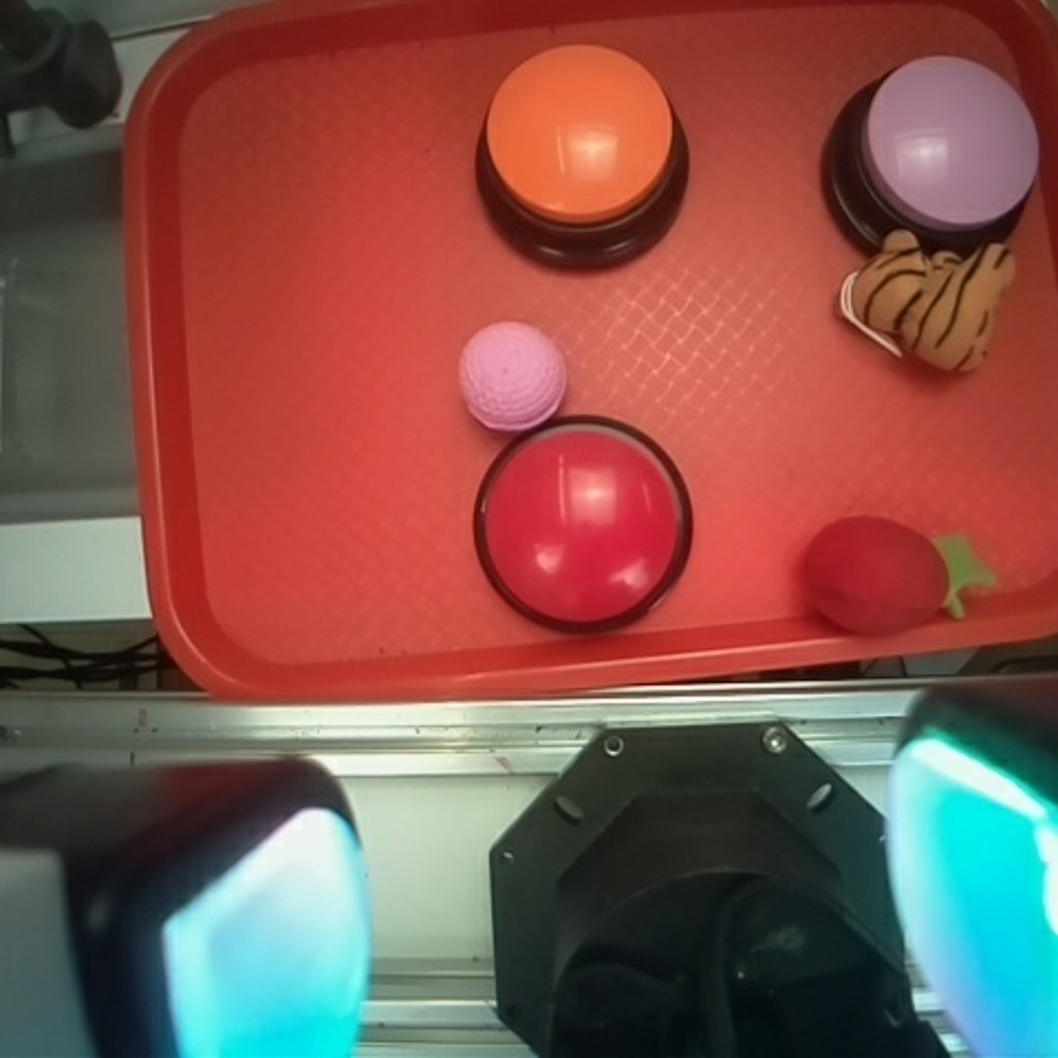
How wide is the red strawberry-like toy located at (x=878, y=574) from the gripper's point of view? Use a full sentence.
To fit around the red strawberry-like toy located at (x=878, y=574), the fingers should spread 0.043 m.

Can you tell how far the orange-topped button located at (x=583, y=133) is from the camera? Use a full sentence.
In camera coordinates, the orange-topped button located at (x=583, y=133) has a depth of 0.274 m.

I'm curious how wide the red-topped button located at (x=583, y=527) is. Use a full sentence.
The real width of the red-topped button located at (x=583, y=527) is roughly 0.085 m.

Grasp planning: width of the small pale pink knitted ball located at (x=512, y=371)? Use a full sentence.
The real width of the small pale pink knitted ball located at (x=512, y=371) is roughly 0.041 m.

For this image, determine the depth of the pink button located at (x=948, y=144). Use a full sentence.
The pink button located at (x=948, y=144) appears at a camera distance of 0.280 m.

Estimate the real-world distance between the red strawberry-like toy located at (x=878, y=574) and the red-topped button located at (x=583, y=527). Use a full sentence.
The red strawberry-like toy located at (x=878, y=574) and the red-topped button located at (x=583, y=527) sit about 0.115 m from each other.

